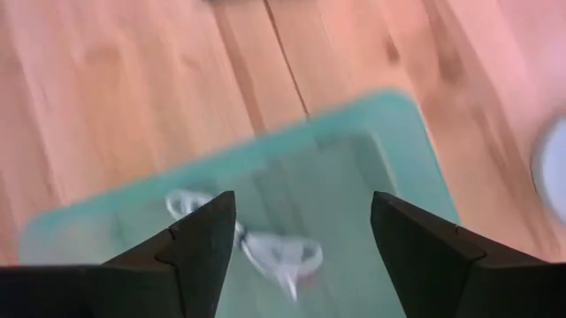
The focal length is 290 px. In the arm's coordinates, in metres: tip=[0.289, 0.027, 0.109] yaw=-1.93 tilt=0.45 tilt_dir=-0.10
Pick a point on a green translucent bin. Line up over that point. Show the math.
Green translucent bin: pixel (303, 175)
Spot straight below the gripper: (314, 191)
Error right in the picture: about -0.008 m
Error up in the picture: about 0.014 m
Picture right, in the arm's axes = (cos(yaw), sin(yaw)) = (cos(-1.93), sin(-1.93)) = (-0.352, -0.936)
Picture up, in the arm's axes = (-sin(yaw), cos(yaw)) = (0.936, -0.352)
Move = error right * picture right + error up * picture up = -0.008 * (-0.352, -0.936) + 0.014 * (0.936, -0.352) = (0.016, 0.003) m
Goal = tip + move = (0.289, 0.027) + (0.016, 0.003) = (0.305, 0.030) m
Distance to move = sqrt(0.016^2 + 0.003^2) = 0.016 m
Lined up already (within 0.02 m)? 0.016 < 0.02, so yes
